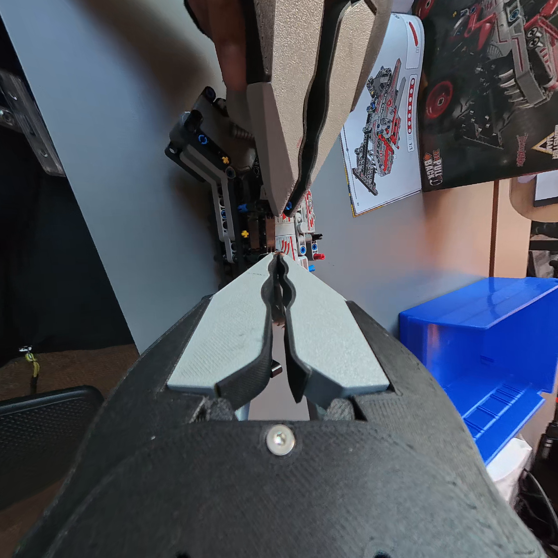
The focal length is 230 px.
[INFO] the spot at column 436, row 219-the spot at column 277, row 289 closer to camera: the spot at column 277, row 289
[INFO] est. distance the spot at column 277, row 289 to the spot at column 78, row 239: 20.9 centimeters
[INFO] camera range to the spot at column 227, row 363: 7.0 centimeters
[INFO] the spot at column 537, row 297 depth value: 30.7 centimeters
